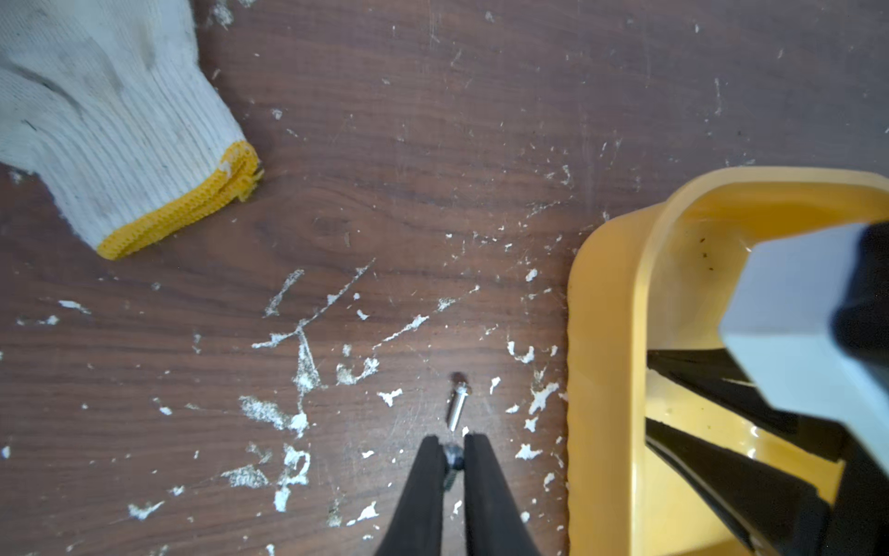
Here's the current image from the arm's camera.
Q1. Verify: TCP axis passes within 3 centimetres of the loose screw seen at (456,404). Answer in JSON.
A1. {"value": false}

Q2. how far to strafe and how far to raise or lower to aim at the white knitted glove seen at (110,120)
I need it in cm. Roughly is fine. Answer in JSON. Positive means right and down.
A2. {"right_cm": -14, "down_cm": -8}

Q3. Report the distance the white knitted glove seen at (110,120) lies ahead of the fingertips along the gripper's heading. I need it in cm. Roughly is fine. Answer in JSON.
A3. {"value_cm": 8}

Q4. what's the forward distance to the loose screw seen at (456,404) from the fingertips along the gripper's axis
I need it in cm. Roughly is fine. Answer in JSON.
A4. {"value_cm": 6}

